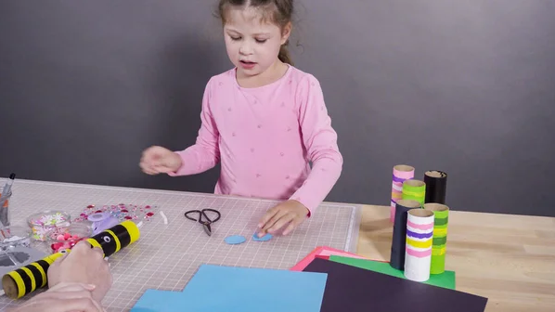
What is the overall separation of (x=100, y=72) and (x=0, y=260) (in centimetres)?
164

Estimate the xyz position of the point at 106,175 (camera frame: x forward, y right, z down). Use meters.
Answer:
(2.71, -0.78, 0.09)

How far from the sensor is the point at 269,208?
1.34 metres

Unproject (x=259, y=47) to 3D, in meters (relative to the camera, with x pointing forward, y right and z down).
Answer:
(1.50, -0.05, -0.27)

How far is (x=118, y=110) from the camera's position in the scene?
2617 mm

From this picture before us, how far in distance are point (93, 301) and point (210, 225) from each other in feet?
1.39

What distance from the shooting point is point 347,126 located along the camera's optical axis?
95.8 inches

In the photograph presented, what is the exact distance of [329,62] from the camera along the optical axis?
2.38 meters

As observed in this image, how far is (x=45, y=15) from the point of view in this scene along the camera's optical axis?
2589 mm

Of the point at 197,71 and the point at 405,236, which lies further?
the point at 197,71

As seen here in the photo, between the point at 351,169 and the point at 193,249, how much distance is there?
4.67 feet

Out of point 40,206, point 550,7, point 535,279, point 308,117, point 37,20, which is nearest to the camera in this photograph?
point 535,279

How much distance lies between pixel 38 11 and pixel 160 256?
1872 mm

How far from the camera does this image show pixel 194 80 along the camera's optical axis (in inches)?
98.5

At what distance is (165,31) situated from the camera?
248 centimetres

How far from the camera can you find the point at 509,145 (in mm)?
2353

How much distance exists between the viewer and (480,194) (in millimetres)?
2430

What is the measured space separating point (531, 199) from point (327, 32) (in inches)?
42.0

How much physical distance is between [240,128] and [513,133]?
1.23m

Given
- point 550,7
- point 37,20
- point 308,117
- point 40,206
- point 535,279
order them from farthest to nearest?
point 37,20 → point 550,7 → point 308,117 → point 40,206 → point 535,279

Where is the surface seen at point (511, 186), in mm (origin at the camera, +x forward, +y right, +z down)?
(2406, 950, 122)

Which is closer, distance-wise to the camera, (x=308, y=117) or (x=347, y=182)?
(x=308, y=117)

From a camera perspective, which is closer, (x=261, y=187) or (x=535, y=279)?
(x=535, y=279)
